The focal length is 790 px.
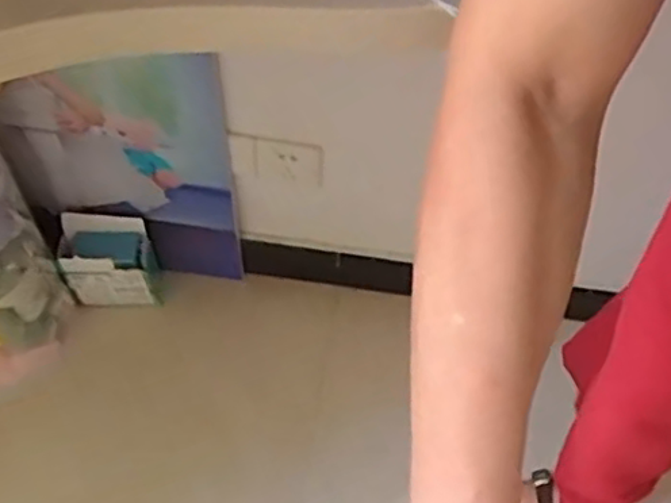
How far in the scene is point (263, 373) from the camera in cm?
115.5

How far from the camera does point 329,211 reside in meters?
1.116

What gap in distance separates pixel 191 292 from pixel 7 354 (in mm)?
274

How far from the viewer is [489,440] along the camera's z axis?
12.82 inches

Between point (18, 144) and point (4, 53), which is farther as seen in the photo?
point (18, 144)

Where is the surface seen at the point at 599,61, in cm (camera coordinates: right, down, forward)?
(10.1, -7.2, 29.9)

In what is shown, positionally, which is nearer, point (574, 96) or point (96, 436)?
point (574, 96)

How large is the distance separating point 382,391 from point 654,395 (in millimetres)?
520

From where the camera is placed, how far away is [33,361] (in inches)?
44.94

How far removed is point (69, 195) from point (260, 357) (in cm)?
35.6

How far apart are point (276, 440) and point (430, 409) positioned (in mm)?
799

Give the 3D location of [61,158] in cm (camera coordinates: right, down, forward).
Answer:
(-36.4, -12.3, 106.8)

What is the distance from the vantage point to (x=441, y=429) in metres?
0.331

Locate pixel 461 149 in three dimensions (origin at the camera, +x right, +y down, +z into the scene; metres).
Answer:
(0.050, -0.041, 0.313)

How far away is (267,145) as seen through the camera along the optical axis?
1019mm

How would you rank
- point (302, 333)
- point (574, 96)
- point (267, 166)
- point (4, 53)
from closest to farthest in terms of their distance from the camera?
point (574, 96) < point (4, 53) < point (267, 166) < point (302, 333)

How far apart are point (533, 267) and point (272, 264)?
0.928 m

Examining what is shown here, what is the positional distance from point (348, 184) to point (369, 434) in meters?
0.351

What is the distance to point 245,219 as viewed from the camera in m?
1.143

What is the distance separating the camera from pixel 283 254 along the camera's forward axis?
1.208 metres

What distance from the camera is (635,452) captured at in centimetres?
74.8

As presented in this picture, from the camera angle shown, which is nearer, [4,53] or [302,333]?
[4,53]

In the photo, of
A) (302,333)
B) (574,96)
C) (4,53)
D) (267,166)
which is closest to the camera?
(574,96)
